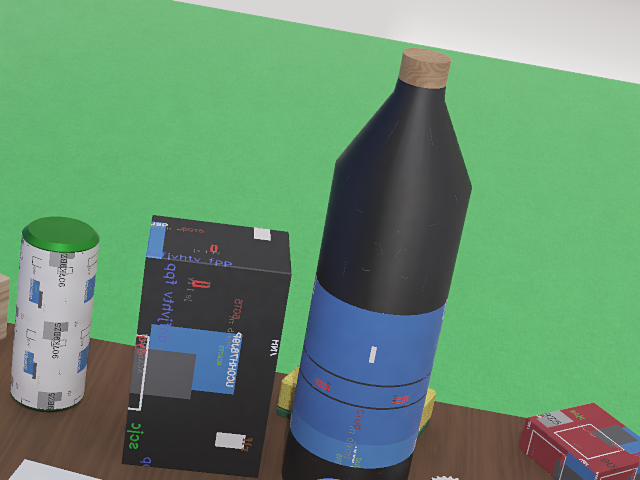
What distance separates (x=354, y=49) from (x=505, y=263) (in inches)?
72.76

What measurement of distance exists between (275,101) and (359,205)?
11.494 ft

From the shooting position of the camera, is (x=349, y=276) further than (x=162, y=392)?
No

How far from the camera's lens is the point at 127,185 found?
3445 mm

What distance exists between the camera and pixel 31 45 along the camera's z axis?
4.413 meters

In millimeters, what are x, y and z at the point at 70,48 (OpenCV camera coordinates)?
(-841, -645, 4452)

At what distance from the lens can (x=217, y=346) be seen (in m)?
0.870

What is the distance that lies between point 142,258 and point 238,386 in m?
2.208

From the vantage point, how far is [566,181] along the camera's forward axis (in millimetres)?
4020

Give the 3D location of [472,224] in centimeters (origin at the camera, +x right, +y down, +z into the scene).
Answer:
(41.3, -4.2, 357.9)

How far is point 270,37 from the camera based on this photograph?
497.7 cm

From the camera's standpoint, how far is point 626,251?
3.578 metres

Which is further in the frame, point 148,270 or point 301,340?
point 301,340

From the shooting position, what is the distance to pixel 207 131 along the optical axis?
3.919 m

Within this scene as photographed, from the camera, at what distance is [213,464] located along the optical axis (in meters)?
0.907

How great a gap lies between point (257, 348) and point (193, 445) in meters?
0.087

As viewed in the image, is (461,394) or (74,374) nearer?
(74,374)

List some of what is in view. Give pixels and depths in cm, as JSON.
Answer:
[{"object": "box", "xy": [206, 346], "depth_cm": 86.9}]
